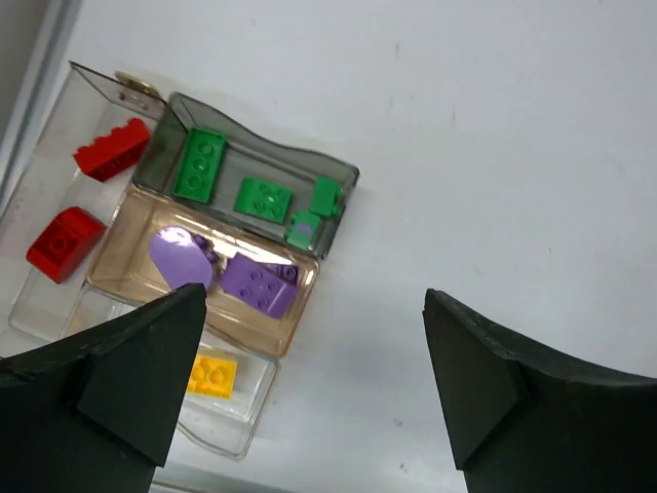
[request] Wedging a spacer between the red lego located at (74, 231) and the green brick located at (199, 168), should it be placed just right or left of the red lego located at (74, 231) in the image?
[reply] right
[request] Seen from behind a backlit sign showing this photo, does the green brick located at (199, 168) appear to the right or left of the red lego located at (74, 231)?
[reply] left
